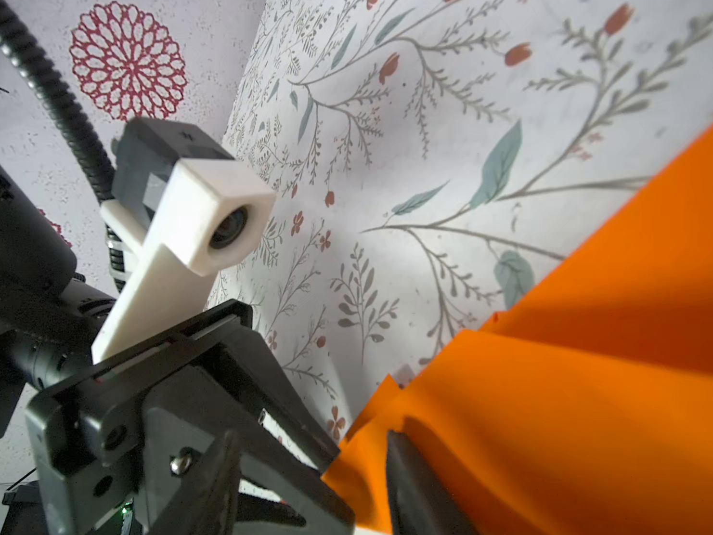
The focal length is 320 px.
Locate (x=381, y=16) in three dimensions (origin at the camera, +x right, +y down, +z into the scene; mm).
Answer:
(14, -146, 205)

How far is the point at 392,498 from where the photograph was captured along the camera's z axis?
9.1 centimetres

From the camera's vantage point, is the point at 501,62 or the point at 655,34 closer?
the point at 655,34

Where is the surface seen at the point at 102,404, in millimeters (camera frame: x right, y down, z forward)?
(-81, 41, 92)

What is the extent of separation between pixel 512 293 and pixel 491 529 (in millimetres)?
59

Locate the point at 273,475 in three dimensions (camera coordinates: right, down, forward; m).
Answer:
(-0.028, 0.065, 0.105)

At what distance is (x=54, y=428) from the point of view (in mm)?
90

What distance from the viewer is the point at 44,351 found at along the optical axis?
134 millimetres

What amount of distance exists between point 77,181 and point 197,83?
26.1 cm

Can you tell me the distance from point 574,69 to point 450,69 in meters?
0.054

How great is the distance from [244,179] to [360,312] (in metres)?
0.078

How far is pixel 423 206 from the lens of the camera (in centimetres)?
13.9

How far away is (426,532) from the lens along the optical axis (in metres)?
0.066

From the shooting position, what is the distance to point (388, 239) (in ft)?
0.494

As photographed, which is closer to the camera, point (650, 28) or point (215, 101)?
point (650, 28)

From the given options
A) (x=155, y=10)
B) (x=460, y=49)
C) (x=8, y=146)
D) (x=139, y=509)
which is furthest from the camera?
(x=155, y=10)

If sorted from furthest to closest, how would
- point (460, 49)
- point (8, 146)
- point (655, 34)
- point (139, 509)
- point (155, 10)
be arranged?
point (155, 10), point (8, 146), point (460, 49), point (139, 509), point (655, 34)

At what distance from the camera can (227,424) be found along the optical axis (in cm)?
10.6

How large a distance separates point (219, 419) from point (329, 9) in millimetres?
311

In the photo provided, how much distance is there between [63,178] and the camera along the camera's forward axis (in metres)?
0.477

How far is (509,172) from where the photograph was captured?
0.114 metres

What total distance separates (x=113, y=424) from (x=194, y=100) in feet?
1.996
